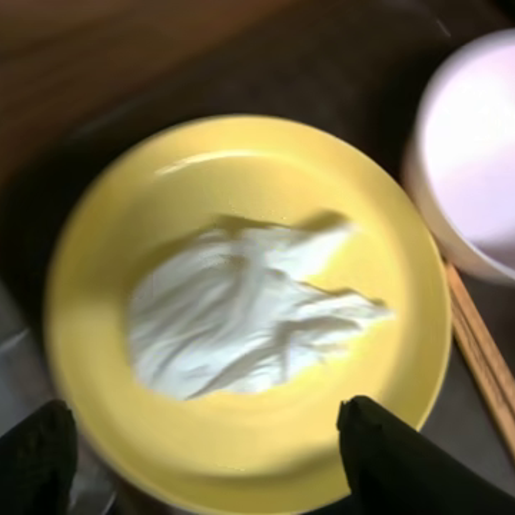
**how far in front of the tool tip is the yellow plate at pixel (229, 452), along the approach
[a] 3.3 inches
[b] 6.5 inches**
a

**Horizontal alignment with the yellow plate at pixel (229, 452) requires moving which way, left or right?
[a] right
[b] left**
a

